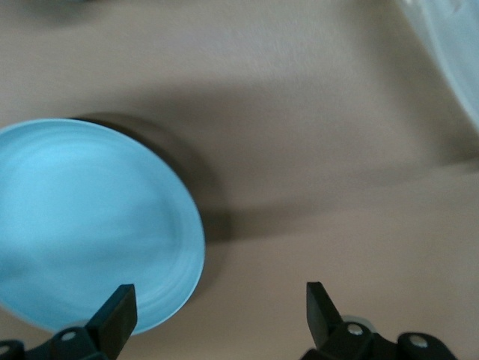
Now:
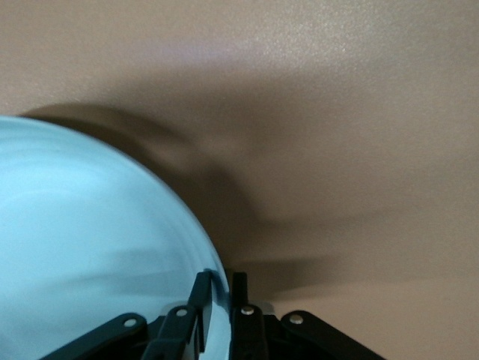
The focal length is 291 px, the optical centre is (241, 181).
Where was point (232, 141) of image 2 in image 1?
[202, 134]
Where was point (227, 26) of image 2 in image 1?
[202, 68]
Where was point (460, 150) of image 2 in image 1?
[331, 147]
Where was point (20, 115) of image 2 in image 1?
[68, 108]
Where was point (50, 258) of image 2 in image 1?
[76, 204]
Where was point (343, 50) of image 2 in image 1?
[267, 87]
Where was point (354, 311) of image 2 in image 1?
[273, 245]
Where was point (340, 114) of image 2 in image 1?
[265, 122]
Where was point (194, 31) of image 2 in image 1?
[184, 69]
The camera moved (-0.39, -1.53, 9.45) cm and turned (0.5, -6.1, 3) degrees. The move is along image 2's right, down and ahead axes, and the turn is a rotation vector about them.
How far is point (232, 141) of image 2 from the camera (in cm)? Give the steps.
Match in image 1: (202, 134)
Lens distortion: small
With the camera's turn undone = (202, 134) rotated by (-0.5, 6.1, -3) degrees = (231, 138)
Disparity in y = 138 - 141 = -3 px, too small to triangulate
Estimated depth ~ 13.6 cm
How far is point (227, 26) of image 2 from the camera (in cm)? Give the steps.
Match in image 1: (202, 68)
Lens distortion: small
With the camera's turn undone = (202, 68) rotated by (-0.5, 6.1, -3) degrees = (228, 73)
Disparity in y = 73 - 26 = 47 px
Pixels from centre = 73 - 181 = -108 px
Depth = (focal length * move down - pixels from centre * move ahead) / disparity = (291 * (-1.53) - (-108) * 9.45) / 47 = (-445.23 - (-1020.6)) / 47 = 575.37 / 47 = 12.2 cm
